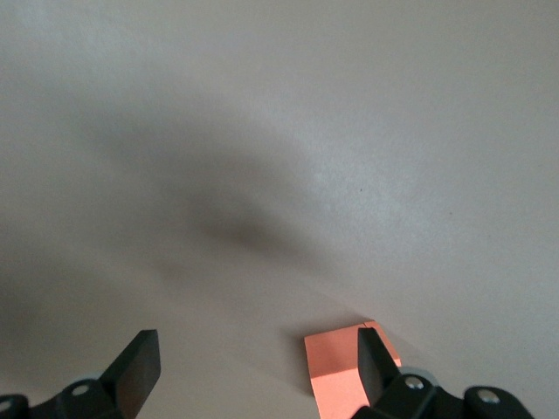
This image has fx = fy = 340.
At what distance from the camera does the orange cube at (341, 376) appear? No need to be exact. Answer in a sentence.
Answer: Looking through the camera, the orange cube at (341, 376) is about 23 cm away.
distance camera the surface at (92, 140)
No need to be exact. Answer in a sentence.
Answer: In camera coordinates, the surface at (92, 140) has a depth of 26 cm.
Please report the distance between the lens and the surface at (508, 291). No need to be exact. Answer in a sentence.
Answer: Relative to the camera, the surface at (508, 291) sits at a depth of 28 cm.
Camera distance of the surface at (42, 250)? No need to be exact. Answer in a sentence.
Answer: The z-distance from the camera to the surface at (42, 250) is 28 cm.
What depth does the camera see the surface at (361, 354) at? No need to be exact. Answer in a sentence.
Answer: The surface at (361, 354) has a depth from the camera of 14 cm.
what's the gap in depth from the surface at (389, 383) to the surface at (498, 362)
No need to be exact. Answer in a sentence.
Answer: Taking the surface at (389, 383) as the reference, the surface at (498, 362) is farther away by 17 cm.
Depth estimate for the surface at (472, 269), please. No need to be exact. Answer in a sentence.
Answer: From the viewpoint of this photo, the surface at (472, 269) is 28 cm away.
Distance of the surface at (389, 383) relative to the orange cube at (341, 376)? No need to be exact. Answer in a sentence.
Answer: In the real scene, the orange cube at (341, 376) and the surface at (389, 383) are separated by 13 cm, point to point.
